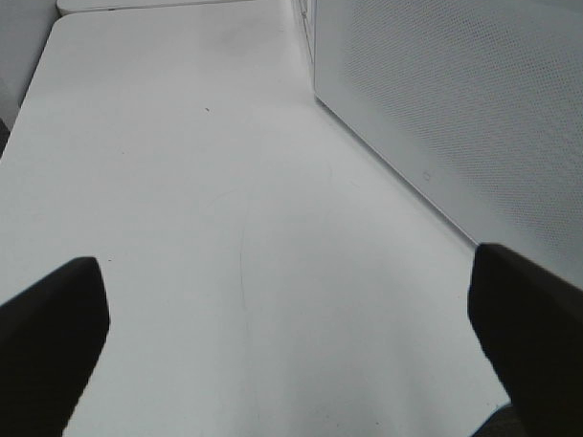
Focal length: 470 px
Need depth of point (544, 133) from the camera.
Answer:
Its depth is about 12 inches.
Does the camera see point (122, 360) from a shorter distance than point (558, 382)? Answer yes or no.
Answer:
No
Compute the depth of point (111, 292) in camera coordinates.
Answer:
I'd say 16 inches.
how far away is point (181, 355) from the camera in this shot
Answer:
14 inches from the camera.
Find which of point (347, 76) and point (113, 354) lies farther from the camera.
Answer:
Probably point (347, 76).
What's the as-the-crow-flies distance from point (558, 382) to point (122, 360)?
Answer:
They're about 13 inches apart.
